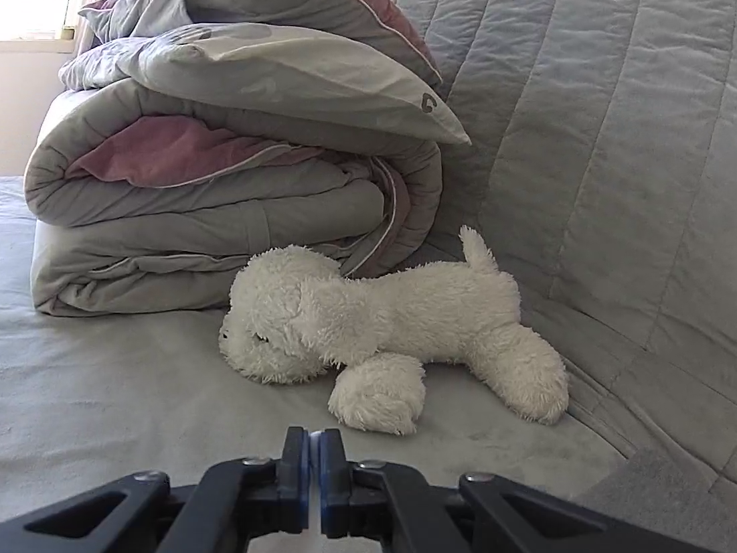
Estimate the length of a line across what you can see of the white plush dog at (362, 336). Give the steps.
Physical size: about 28.1 cm
Edges: (221, 348), (519, 323)
Size in the image = sqrt((519 - 221)^2 + (348 - 323)^2) = 299 px
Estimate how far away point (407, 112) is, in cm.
53.0
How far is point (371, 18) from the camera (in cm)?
56.3
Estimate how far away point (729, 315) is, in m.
0.342
